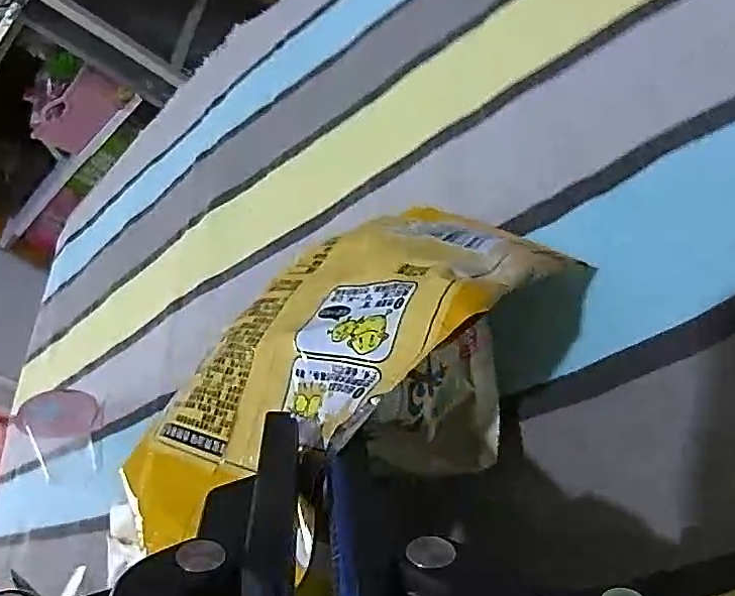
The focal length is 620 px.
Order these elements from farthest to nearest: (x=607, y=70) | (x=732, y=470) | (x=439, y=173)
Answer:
(x=439, y=173) > (x=607, y=70) > (x=732, y=470)

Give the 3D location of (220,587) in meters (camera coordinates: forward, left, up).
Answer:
(0.073, 0.018, -0.038)

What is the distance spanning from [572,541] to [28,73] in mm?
1261

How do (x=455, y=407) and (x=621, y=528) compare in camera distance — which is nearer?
(x=621, y=528)

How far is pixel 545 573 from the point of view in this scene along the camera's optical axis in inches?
4.95

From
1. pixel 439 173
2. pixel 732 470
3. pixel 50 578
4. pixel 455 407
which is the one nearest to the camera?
pixel 732 470

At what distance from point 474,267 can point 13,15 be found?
0.955 m

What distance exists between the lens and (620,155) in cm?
15.7

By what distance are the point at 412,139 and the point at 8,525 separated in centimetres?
35.7

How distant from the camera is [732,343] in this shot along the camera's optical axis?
0.118 meters

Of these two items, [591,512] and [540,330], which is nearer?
[591,512]

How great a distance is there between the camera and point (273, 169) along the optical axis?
28.9 centimetres

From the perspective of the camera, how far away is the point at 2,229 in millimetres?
1320

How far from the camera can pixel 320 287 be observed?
14.7 cm

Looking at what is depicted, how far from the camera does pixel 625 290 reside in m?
0.142

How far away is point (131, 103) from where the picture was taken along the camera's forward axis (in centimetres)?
96.5

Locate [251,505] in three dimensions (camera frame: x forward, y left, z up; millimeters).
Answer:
(90, 17, -32)

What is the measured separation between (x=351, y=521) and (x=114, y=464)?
0.233 metres

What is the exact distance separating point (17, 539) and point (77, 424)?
12.0 centimetres

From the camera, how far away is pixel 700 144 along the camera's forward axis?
0.140m

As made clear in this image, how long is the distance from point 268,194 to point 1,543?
0.998 ft

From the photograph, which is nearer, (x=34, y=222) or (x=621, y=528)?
(x=621, y=528)

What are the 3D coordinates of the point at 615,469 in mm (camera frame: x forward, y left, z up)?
(126, -55, -38)
